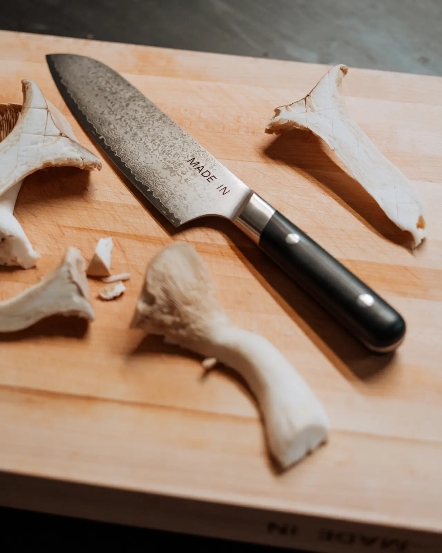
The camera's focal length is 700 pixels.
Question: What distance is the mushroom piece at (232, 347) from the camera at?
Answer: 37.2cm.

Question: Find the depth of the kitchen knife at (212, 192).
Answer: 42.8cm.

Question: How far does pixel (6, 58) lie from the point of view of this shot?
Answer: 50.6cm.

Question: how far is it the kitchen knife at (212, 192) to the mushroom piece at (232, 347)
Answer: 10.6cm.

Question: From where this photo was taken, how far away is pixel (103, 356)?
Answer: 38.7cm.

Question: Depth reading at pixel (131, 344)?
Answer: 39.1cm.

